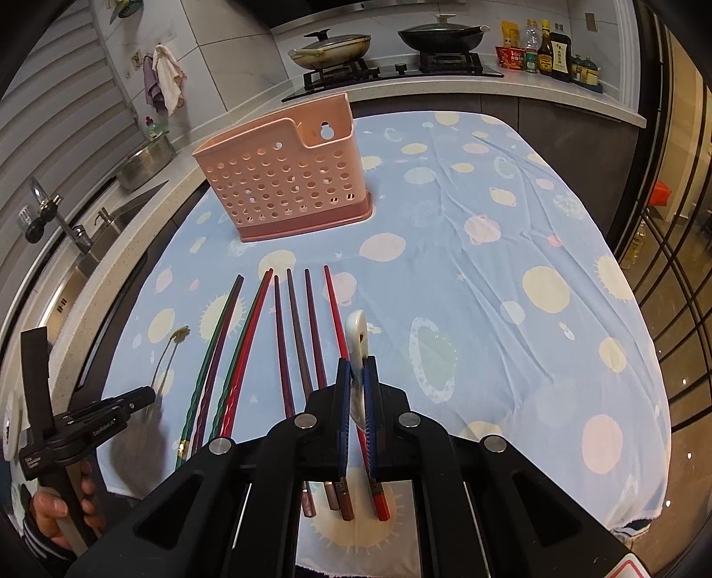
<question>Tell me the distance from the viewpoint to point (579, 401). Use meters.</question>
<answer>0.149</answer>
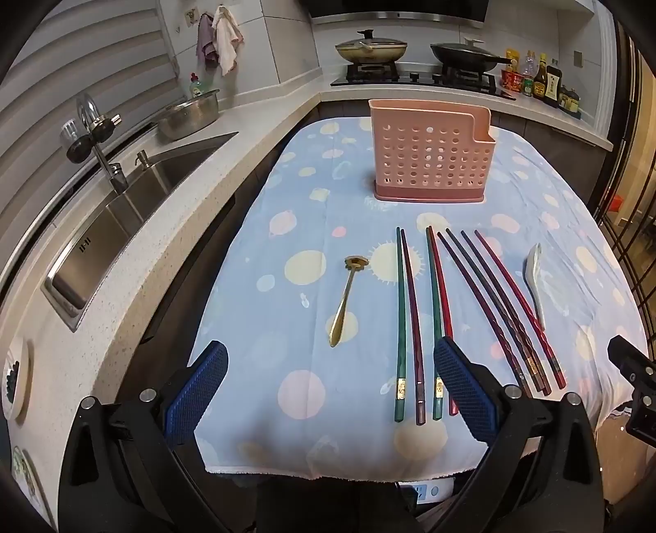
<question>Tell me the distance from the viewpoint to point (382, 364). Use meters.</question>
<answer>0.219</answer>
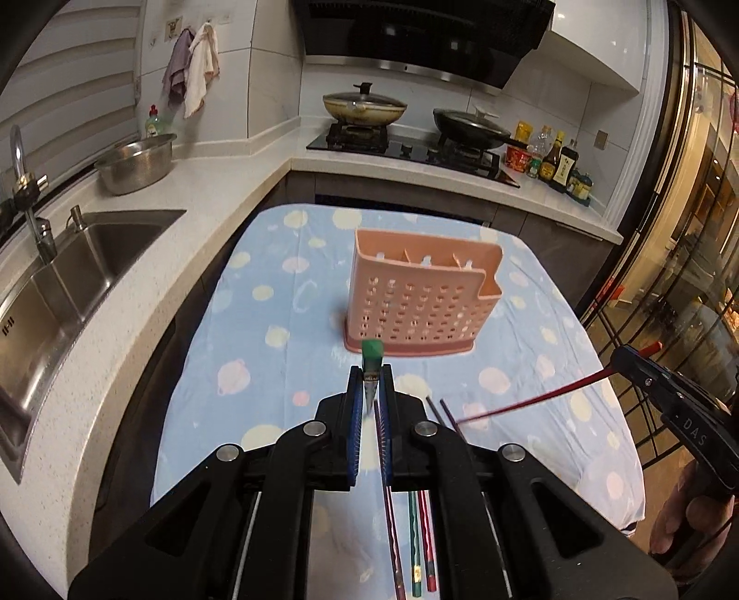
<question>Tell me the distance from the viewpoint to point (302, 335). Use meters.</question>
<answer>0.365</answer>
